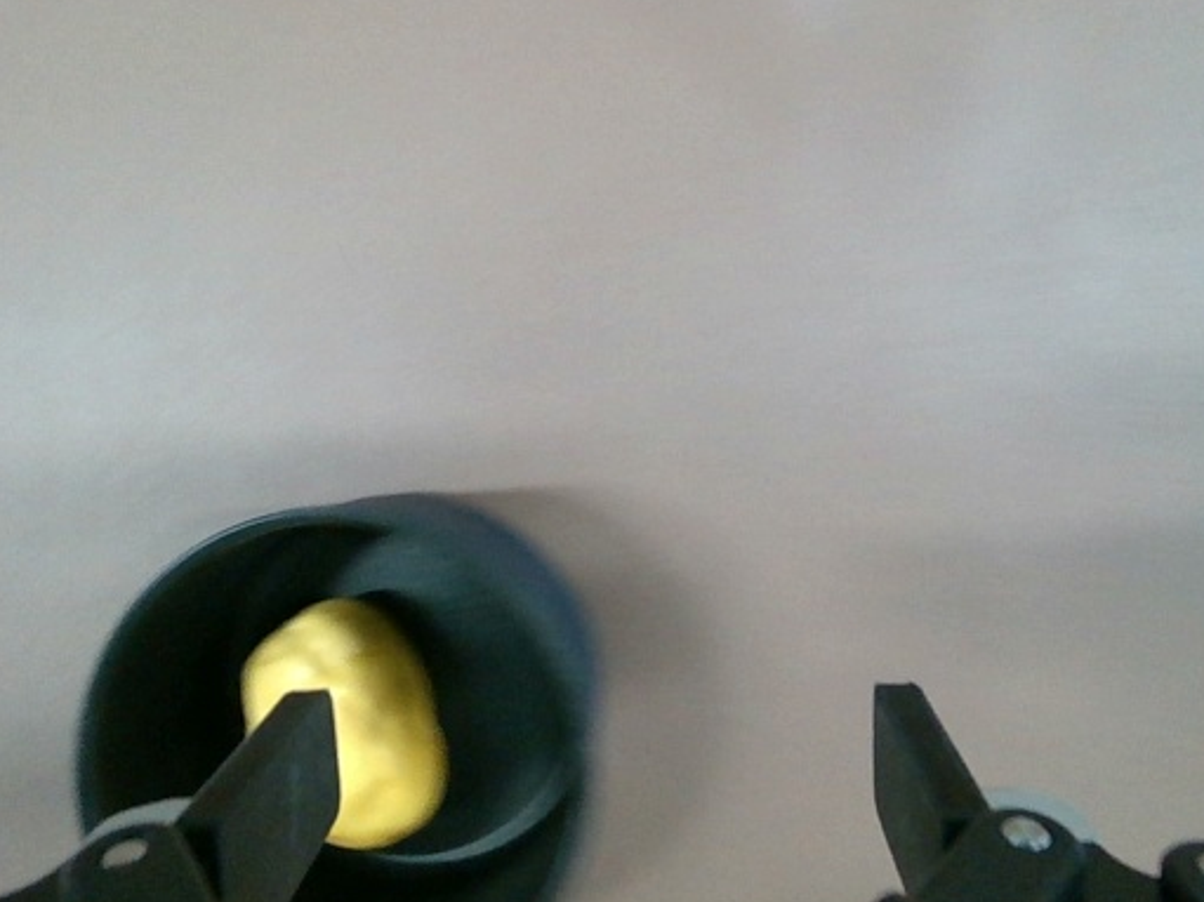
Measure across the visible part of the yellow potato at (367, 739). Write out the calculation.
True size ≈ 9.0 cm
Endpoints: (283, 624), (426, 821)
Apparent size = √((426 - 283)² + (821 - 624)²) = 243 px
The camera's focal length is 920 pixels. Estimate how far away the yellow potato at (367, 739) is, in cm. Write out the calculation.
Distance = focal length × true size / apparent size = 920 × 9.0 / 243 = 34.1 cm
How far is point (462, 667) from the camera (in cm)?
37.1
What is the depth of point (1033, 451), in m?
0.37
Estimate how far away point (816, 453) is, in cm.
37.1
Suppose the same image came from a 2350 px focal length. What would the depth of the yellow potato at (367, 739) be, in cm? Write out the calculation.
Distance = focal length × true size / apparent size = 2350 × 9.0 / 243 = 87.0 cm
